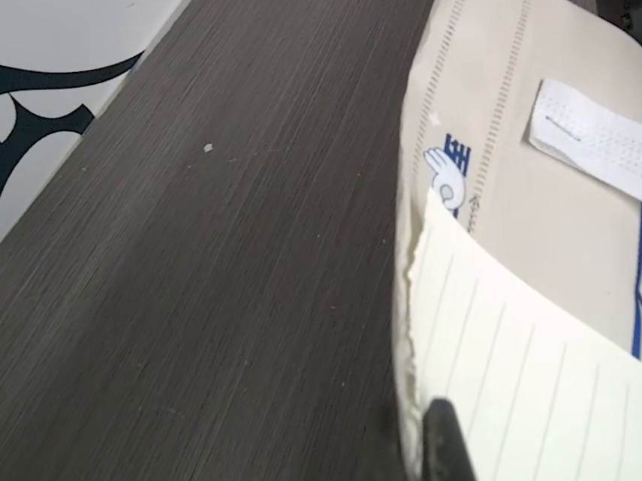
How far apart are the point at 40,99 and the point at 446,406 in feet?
1.447

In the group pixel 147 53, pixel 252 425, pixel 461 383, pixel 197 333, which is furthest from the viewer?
pixel 147 53

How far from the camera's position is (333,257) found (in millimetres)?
358

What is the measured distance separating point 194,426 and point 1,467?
11.1 centimetres

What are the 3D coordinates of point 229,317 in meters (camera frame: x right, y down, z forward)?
(-0.056, 0.044, 0.356)

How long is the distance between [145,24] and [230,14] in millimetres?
81

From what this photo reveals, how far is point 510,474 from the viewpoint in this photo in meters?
0.108

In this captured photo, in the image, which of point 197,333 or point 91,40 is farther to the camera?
point 91,40

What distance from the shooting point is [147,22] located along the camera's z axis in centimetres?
49.6

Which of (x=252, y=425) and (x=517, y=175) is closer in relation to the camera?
(x=517, y=175)

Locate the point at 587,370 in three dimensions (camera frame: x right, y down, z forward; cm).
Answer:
(6.6, 3.0, 12.2)

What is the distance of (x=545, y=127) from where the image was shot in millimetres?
154

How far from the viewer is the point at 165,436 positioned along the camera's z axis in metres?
0.334

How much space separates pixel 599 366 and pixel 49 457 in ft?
1.060

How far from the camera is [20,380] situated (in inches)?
14.52

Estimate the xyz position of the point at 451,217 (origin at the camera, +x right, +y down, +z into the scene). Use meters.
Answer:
(0.036, -0.006, 0.136)

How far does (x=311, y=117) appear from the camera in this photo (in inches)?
16.33

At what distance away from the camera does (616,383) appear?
12.3 centimetres

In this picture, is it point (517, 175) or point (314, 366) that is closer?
point (517, 175)

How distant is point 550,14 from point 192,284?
286mm

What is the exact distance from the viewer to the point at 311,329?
340 millimetres

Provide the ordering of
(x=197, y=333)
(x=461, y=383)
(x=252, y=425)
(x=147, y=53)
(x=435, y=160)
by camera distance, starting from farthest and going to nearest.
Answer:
(x=147, y=53) → (x=197, y=333) → (x=252, y=425) → (x=435, y=160) → (x=461, y=383)

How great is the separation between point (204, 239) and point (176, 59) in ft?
0.605
